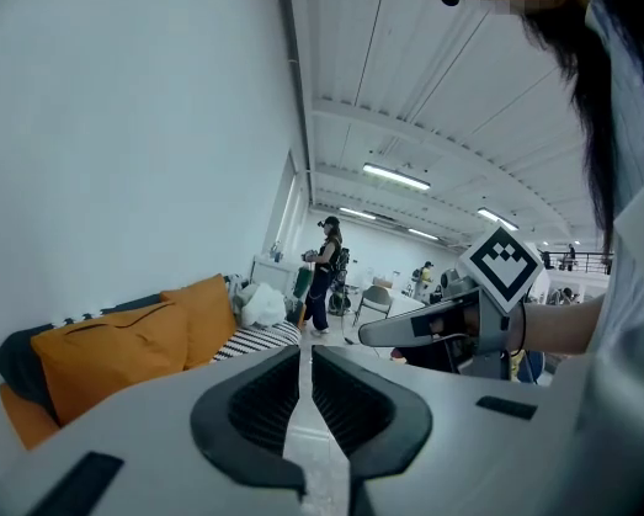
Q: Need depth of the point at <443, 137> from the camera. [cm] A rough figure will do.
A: Maybe 190 centimeters.
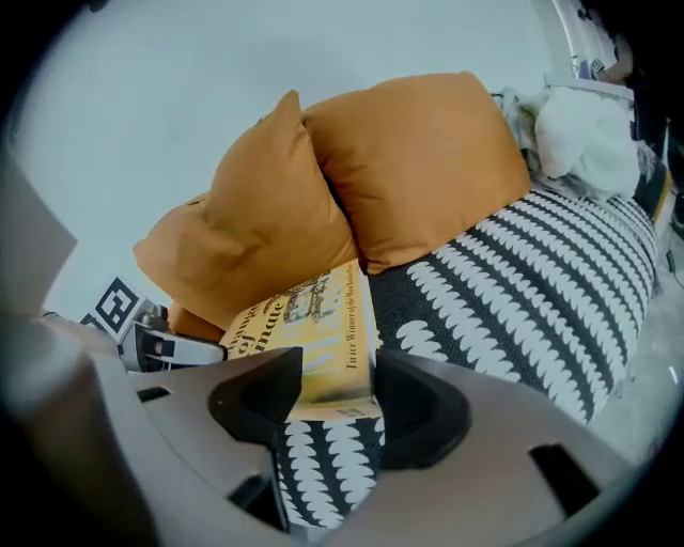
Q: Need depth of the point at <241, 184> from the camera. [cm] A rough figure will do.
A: Maybe 19 centimeters.
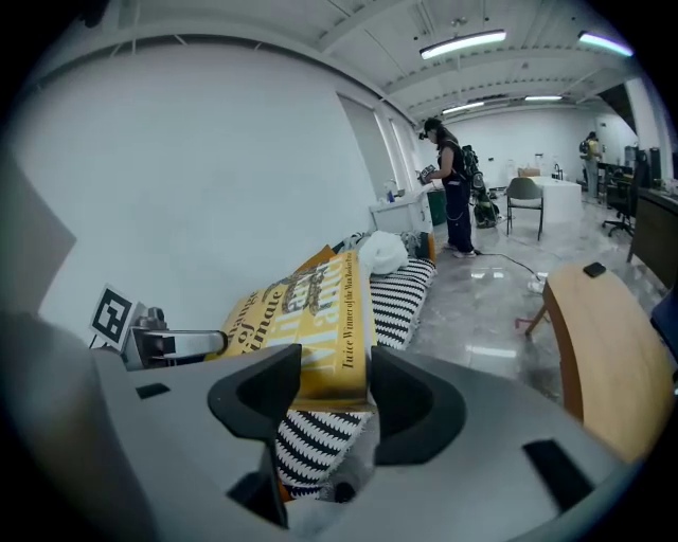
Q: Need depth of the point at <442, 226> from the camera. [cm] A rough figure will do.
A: Maybe 237 centimeters.
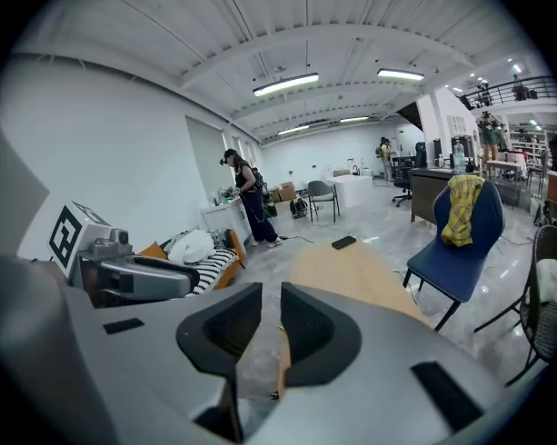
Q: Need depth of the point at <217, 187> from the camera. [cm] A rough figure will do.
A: Maybe 240 centimeters.
